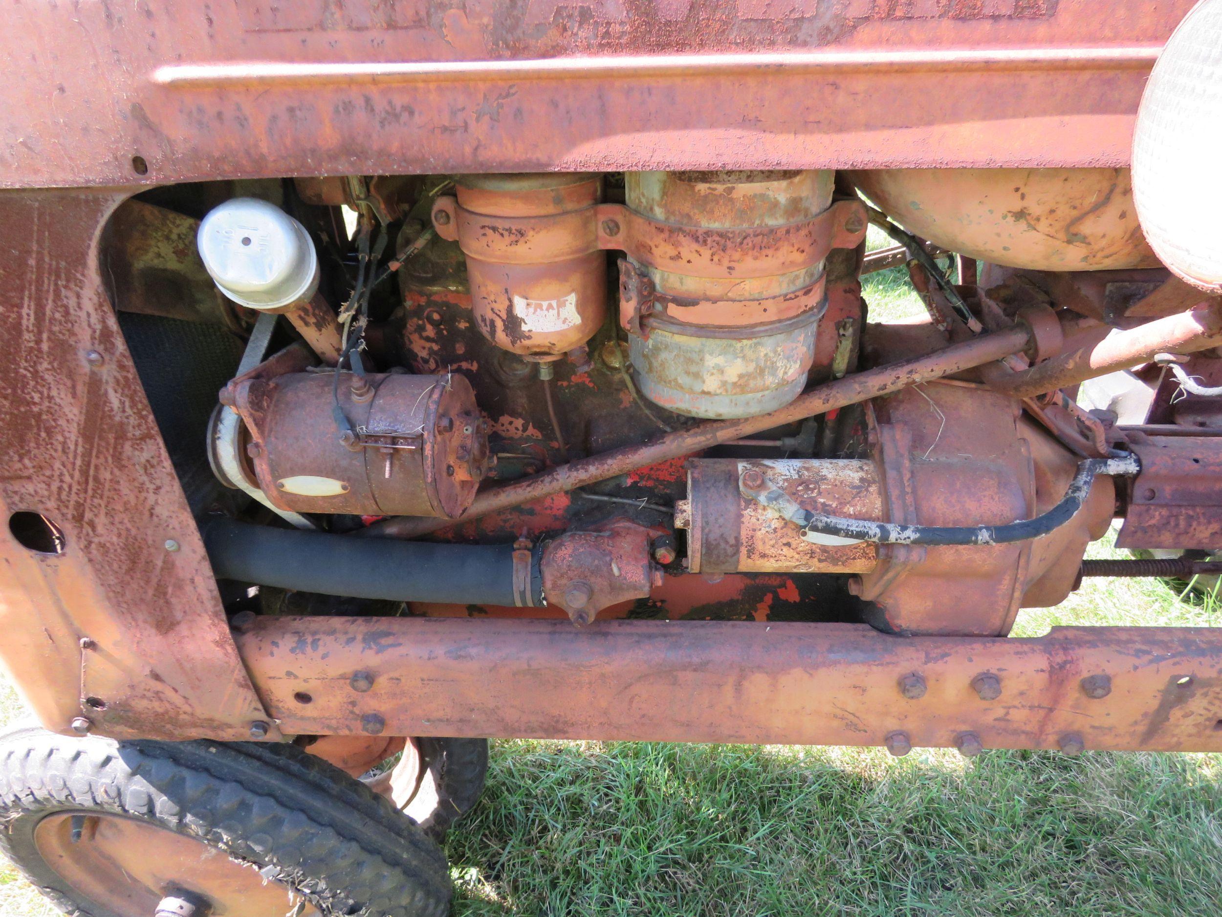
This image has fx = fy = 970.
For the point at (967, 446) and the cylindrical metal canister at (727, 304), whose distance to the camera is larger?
Probably the point at (967, 446).
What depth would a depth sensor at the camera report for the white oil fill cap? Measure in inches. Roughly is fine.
It's 30 inches away.
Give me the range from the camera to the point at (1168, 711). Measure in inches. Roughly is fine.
Approximately 36 inches.
